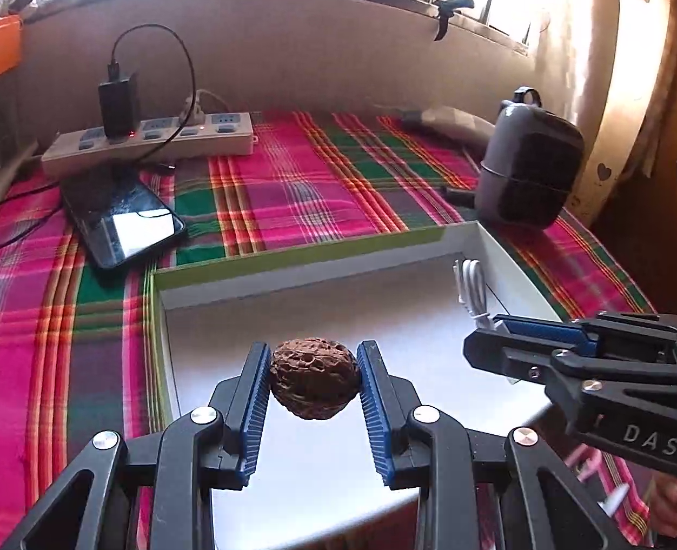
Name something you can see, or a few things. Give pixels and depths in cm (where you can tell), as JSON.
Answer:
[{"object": "cable", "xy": [472, 286]}, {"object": "brown walnut", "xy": [313, 378], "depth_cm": 10.2}, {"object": "phone", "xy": [120, 219], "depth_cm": 22.1}, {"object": "grey heater", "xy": [530, 171], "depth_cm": 27.3}, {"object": "white tray", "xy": [291, 286], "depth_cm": 21.4}]

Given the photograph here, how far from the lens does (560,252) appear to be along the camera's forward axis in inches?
12.81

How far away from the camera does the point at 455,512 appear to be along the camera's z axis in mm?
48

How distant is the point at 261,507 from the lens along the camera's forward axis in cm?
12.3

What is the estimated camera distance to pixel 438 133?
1.549 feet

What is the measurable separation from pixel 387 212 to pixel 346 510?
247 mm

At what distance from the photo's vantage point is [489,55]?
19.98 inches

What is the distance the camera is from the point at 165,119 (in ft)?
1.073

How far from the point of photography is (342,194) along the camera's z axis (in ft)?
1.023

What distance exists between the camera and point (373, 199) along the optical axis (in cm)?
31.8

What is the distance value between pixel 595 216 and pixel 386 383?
104.7cm

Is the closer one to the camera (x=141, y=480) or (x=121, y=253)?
(x=141, y=480)

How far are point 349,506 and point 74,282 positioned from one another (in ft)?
0.738

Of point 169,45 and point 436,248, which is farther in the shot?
point 169,45

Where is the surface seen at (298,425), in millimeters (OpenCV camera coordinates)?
(-19, 76, 156)

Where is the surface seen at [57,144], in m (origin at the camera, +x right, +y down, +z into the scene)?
(-0.331, -0.155, 0.267)

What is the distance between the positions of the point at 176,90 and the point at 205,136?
0.166 m

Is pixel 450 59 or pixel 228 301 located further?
pixel 450 59
